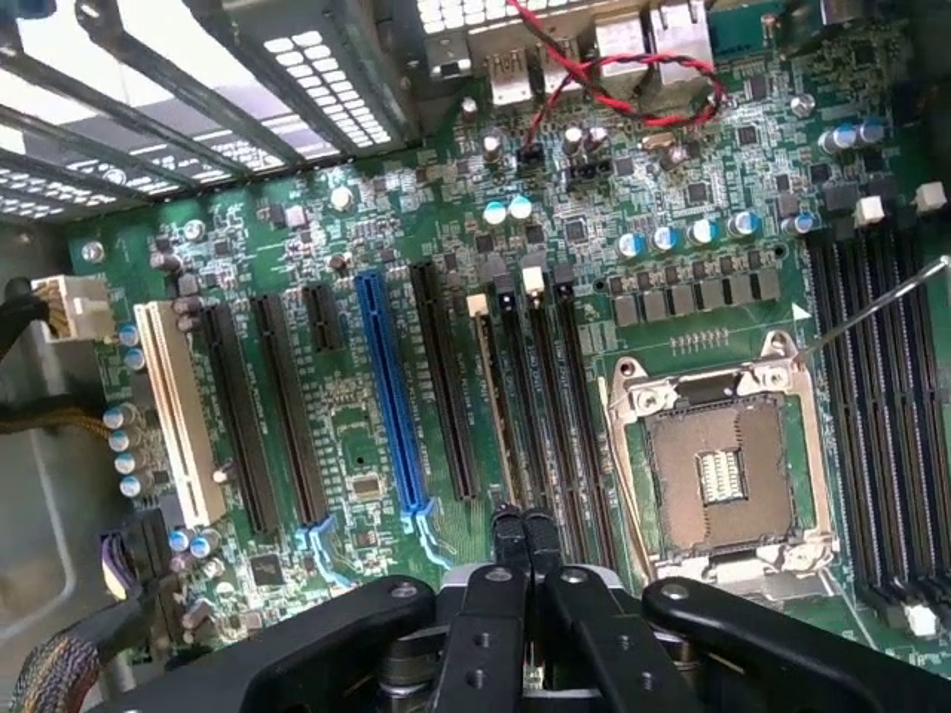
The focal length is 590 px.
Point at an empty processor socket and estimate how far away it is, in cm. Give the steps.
Location: (724, 473)
Edge pixels: (711, 405), (734, 549)
Apparent size = sqrt((734 - 711)^2 + (549 - 405)^2) = 146 px
Physical size ≈ 5.6 cm
Distance = focal length * physical size / apparent size = 590 * 5.6 / 146 = 22.6 cm
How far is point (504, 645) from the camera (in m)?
0.083
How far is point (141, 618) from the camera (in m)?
0.181
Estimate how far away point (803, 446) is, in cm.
21.9
